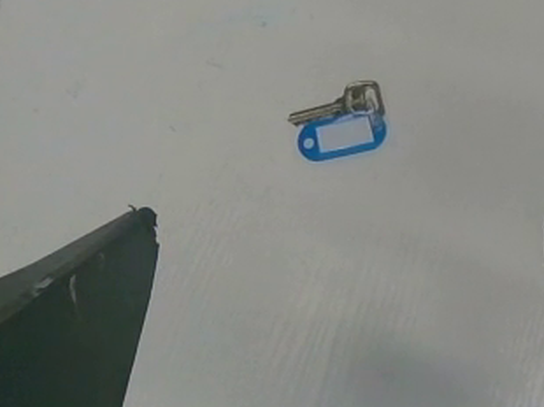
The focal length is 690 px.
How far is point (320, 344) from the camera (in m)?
0.344
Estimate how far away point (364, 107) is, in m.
0.375
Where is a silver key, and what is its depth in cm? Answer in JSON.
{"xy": [360, 95], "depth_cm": 37.8}
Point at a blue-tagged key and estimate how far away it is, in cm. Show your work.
Pixel: (344, 127)
Edges: (299, 137), (384, 109)
Span in the image = sqrt((384 - 299)^2 + (137 - 109)^2) = 89 px
Actual span: about 4.9 cm
Distance = focal length * actual span / span in the image = 690 * 4.9 / 89 = 38.0 cm
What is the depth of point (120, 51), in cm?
40.2
